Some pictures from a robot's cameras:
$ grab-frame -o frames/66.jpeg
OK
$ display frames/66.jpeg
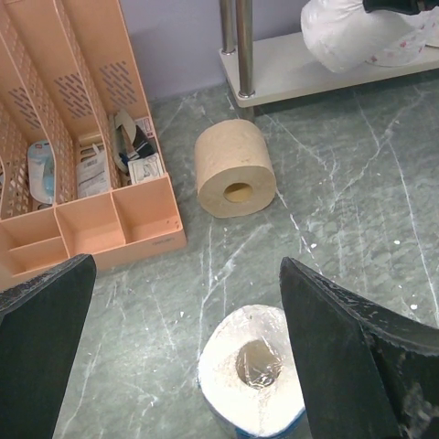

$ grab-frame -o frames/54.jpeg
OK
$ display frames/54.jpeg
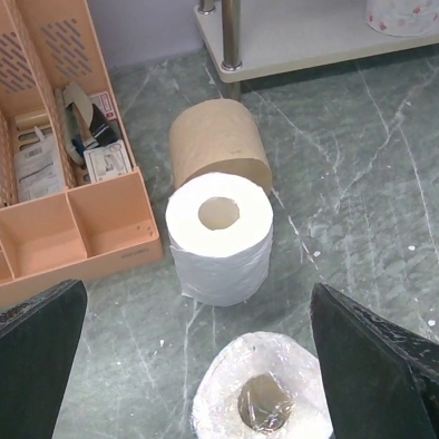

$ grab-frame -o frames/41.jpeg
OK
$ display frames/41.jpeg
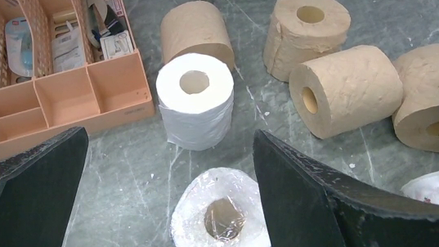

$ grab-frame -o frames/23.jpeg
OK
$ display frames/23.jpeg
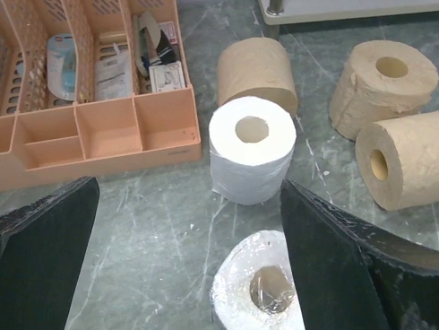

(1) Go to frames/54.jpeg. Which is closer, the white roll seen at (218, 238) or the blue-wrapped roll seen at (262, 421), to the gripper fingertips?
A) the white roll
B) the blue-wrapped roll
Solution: B
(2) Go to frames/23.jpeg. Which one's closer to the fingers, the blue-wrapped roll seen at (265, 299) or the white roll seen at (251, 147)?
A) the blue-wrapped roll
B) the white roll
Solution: A
